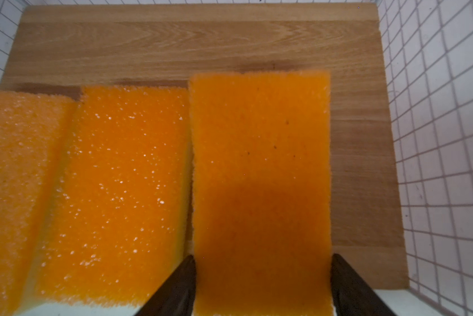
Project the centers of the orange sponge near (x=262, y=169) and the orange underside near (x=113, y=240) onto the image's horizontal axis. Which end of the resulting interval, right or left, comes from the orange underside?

left

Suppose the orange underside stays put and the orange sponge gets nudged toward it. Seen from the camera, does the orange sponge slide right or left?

left

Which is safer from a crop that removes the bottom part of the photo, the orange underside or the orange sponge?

the orange sponge

